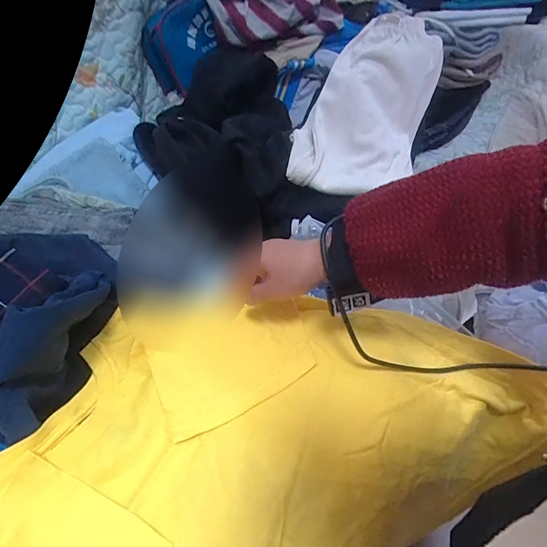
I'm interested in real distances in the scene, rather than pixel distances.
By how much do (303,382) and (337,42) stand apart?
2.554 feet

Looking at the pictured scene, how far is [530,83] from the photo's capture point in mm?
921

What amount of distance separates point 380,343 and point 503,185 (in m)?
0.21

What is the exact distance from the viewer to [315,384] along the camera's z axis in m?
0.39

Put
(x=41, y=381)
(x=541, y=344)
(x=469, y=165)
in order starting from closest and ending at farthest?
(x=469, y=165)
(x=41, y=381)
(x=541, y=344)

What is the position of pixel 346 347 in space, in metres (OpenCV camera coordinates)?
(0.080, 0.080, 0.408)

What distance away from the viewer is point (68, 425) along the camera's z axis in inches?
14.51

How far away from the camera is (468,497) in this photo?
45.1 centimetres

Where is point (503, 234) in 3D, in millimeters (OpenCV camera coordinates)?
(165, -28, 258)

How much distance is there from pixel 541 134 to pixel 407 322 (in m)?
0.81

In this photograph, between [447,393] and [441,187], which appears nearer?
[441,187]

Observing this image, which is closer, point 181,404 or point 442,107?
point 181,404

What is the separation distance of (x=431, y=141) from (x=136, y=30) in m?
0.66

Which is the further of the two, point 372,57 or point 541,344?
point 372,57

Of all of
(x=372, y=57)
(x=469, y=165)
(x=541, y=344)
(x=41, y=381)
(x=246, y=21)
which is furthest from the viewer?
(x=246, y=21)

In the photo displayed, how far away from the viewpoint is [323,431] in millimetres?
348

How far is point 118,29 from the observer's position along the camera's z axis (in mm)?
694

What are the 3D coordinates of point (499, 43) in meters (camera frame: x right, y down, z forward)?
(0.568, -0.578, 0.879)

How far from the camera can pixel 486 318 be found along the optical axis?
17.25 inches

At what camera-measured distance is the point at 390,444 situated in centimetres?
34.9

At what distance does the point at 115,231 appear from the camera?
0.51 metres

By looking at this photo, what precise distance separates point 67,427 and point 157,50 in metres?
0.71

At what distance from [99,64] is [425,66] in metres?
0.59
